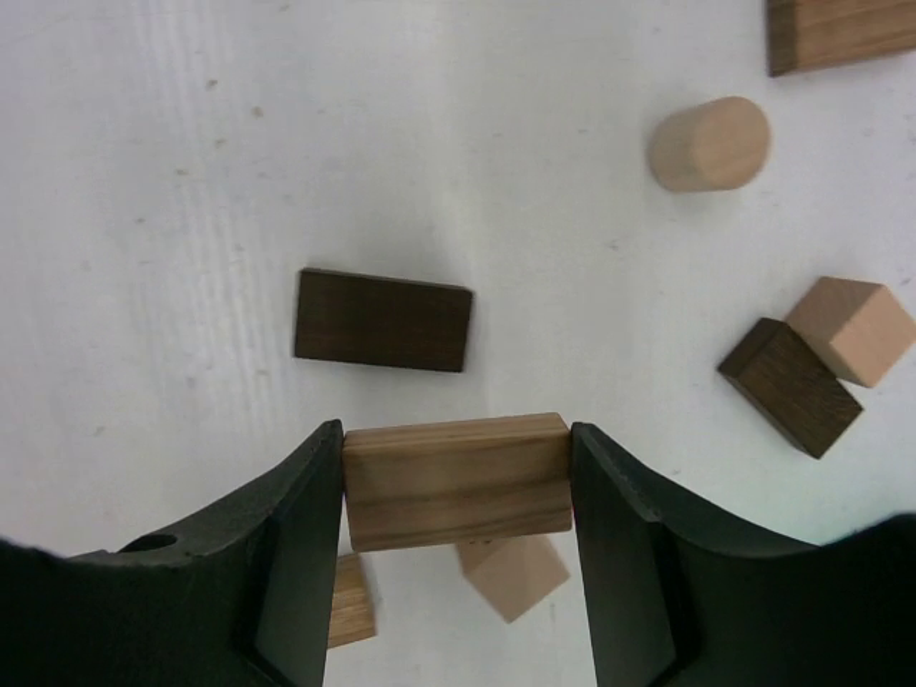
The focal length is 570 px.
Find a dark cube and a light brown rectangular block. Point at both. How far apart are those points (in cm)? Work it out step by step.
Dark cube: pixel (787, 388), depth ~ 22.6 cm
Light brown rectangular block: pixel (458, 488), depth ~ 13.4 cm
Gap in the image plane ~ 13.3 cm
Depth gap = 22.6 - 13.4 = 9.2 cm
Straight-line distance = sqrt(gap in the image plane**2 + depth gap**2) = sqrt(13.3**2 + 9.2**2) = 16.2 cm
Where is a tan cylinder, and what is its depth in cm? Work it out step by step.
Pixel: (709, 143)
Edges: (698, 105), (719, 190)
Size in pixels = sqrt((719 - 698)**2 + (190 - 105)**2) = 88 px
Physical size ~ 2.9 cm
Depth = focal length * physical size / size in pixels = 570 * 2.9 / 88 = 18.8 cm
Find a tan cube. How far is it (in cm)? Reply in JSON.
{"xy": [855, 329], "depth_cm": 20.7}
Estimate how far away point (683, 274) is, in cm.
22.1
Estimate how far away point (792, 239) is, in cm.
22.6
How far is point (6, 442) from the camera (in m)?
0.190
